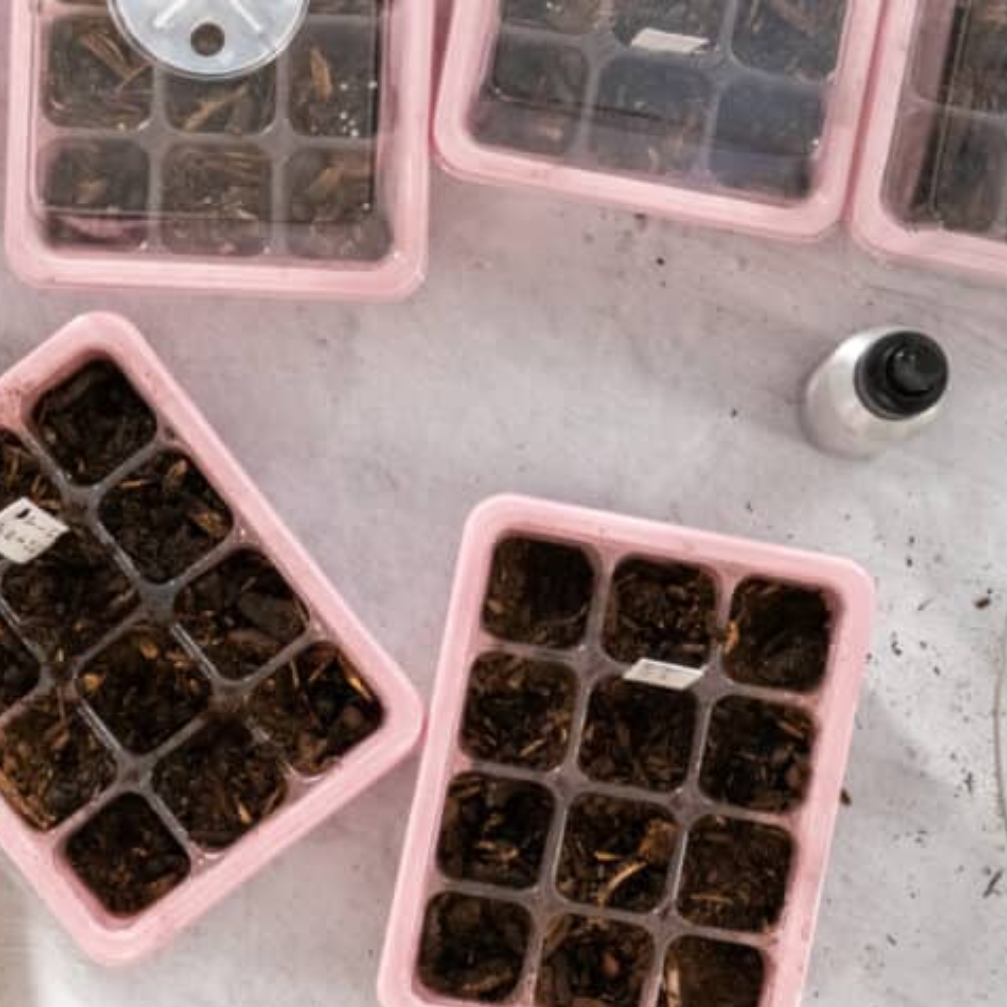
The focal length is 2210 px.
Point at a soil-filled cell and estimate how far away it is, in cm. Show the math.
Location: (68, 594)
Endpoints: (9, 607), (134, 586)
Size in the image = sqrt((134 - 9)^2 + (607 - 586)^2) = 127 px
Real size ≈ 4.2 cm
Distance = focal length * real size / size in the image = 2210 * 4.2 / 127 = 73.1 cm
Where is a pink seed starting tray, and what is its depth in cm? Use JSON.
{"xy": [109, 641], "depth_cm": 74.3}
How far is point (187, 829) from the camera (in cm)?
74.5
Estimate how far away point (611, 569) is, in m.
0.74
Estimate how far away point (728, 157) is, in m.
0.75
